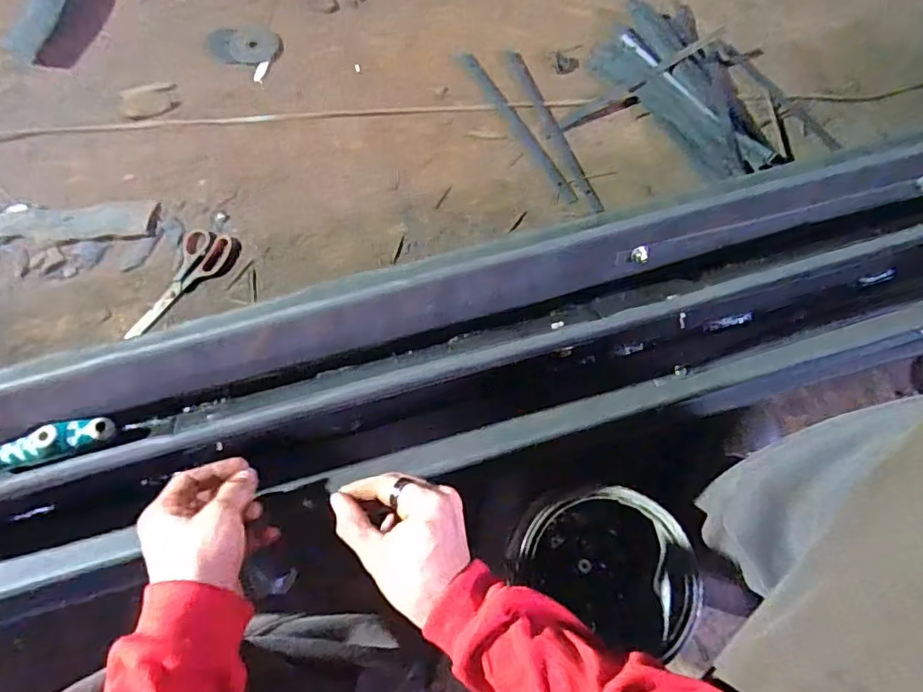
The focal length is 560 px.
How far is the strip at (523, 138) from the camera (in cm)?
90.9
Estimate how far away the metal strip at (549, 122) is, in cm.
90.9
